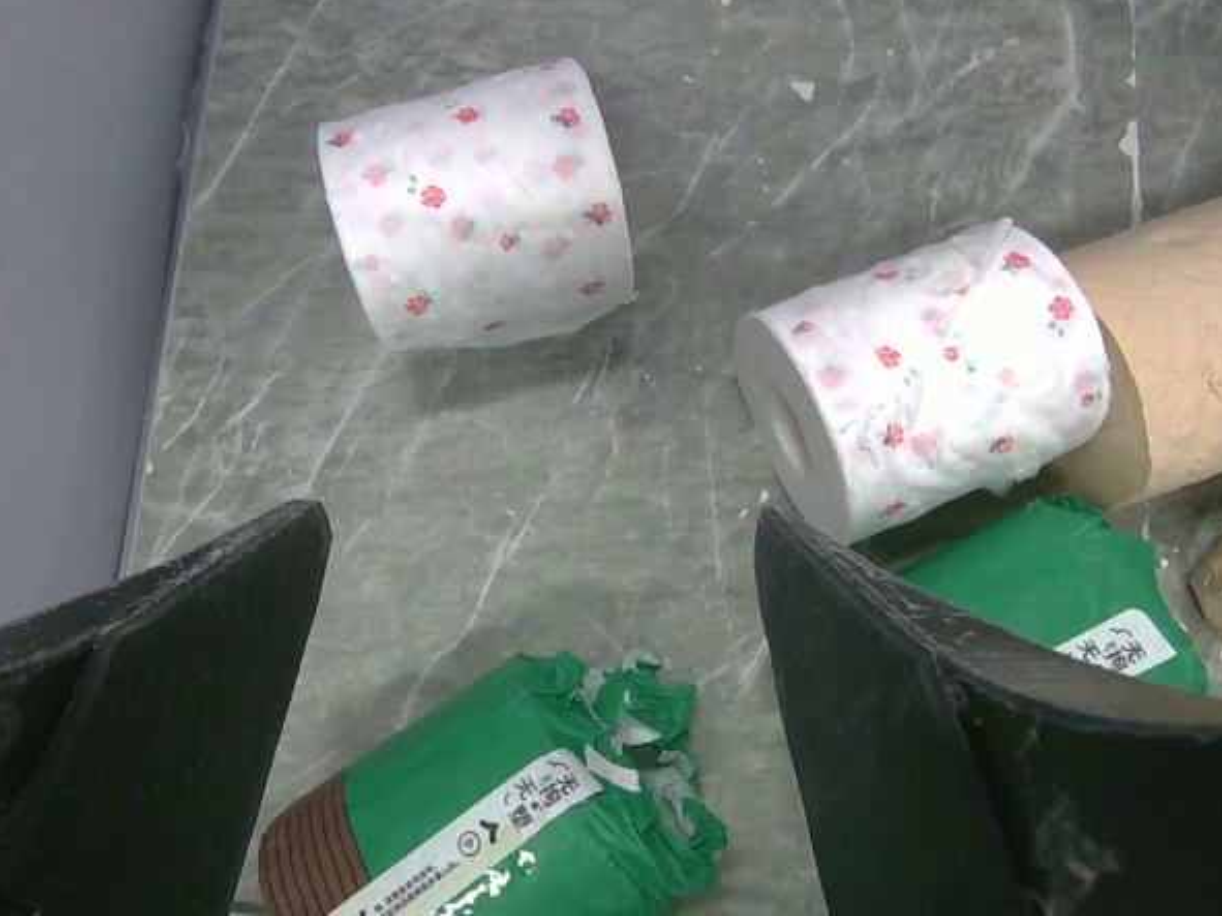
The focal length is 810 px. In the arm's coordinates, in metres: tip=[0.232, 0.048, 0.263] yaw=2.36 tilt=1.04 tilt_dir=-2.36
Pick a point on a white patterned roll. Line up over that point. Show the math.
White patterned roll: at (474, 193)
Where the gripper would land: (570, 552)
Gap right in the image ≈ -0.040 m
Gap up in the image ≈ 0.138 m
Image right, in the arm's axes = (cos(yaw), sin(yaw)) = (cos(2.36), sin(2.36)) = (-0.710, 0.704)
Image up, in the arm's axes = (-sin(yaw), cos(yaw)) = (-0.704, -0.710)
Move = gap right × image right + gap up × image up = -0.040 × (-0.710, 0.704) + 0.138 × (-0.704, -0.710) = (-0.069, -0.126) m
Target = tip + move = (0.232, 0.048) + (-0.069, -0.126) = (0.163, -0.078) m
Length of the move = √((-0.069)² + (-0.126)²) = 0.144 m
Already lined up (within 0.02 m)? 0.144 ≥ 0.02, so no
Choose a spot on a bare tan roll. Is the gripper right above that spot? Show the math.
Bare tan roll: at (1158, 280)
Where the gripper would land: (570, 552)
Gap right in the image ≈ 0.234 m
Gap up in the image ≈ 0.107 m
Image right, in the arm's axes = (cos(yaw), sin(yaw)) = (cos(2.36), sin(2.36)) = (-0.710, 0.704)
Image up, in the arm's axes = (-sin(yaw), cos(yaw)) = (-0.704, -0.710)
Move = gap right × image right + gap up × image up = 0.234 × (-0.710, 0.704) + 0.107 × (-0.704, -0.710) = (-0.241, 0.089) m
Target = tip + move = (0.232, 0.048) + (-0.241, 0.089) = (-0.009, 0.137) m
Length of the move = √((-0.241)² + 0.089²) = 0.257 m
Lined up (within 0.02 m)? 0.257 ≥ 0.02, so no
